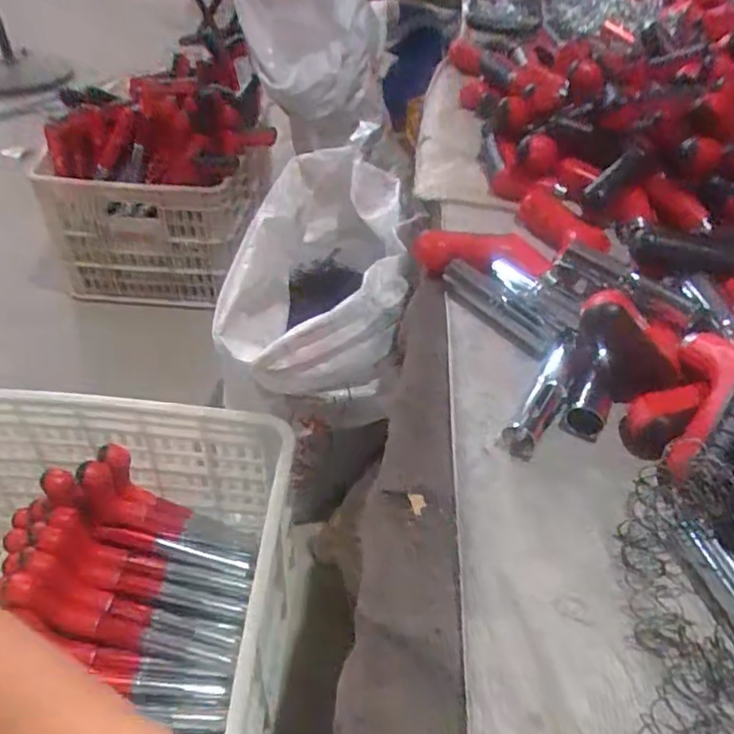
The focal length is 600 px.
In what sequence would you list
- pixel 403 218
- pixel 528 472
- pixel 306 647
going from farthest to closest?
1. pixel 306 647
2. pixel 403 218
3. pixel 528 472

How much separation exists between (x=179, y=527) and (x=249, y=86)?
947 millimetres

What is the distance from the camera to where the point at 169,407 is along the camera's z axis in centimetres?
79.5

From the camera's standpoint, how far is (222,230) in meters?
1.309

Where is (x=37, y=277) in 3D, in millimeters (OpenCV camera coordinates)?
(-775, -210, 1418)

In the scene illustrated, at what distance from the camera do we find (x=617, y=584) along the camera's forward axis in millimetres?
372

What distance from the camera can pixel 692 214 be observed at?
0.668 m

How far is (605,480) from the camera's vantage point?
1.409 ft

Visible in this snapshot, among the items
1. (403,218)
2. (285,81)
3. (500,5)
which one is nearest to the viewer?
(403,218)

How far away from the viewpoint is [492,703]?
1.051ft

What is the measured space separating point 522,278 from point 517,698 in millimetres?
377

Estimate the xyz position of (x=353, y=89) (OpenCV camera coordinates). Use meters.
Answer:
(-0.031, -0.611, 1.324)

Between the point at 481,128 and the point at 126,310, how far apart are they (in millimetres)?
990

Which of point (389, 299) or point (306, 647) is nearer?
point (389, 299)

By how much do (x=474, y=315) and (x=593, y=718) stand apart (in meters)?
0.320

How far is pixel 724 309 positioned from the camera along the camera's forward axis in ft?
1.660

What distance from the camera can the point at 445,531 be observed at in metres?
0.392

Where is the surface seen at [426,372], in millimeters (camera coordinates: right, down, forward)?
(50, 4, 509)

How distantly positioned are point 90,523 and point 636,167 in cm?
83.3

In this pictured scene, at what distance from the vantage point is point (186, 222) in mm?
1292

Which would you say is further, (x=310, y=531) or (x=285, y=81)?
(x=285, y=81)

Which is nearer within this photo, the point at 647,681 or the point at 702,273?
the point at 647,681

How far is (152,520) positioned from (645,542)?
0.715 m
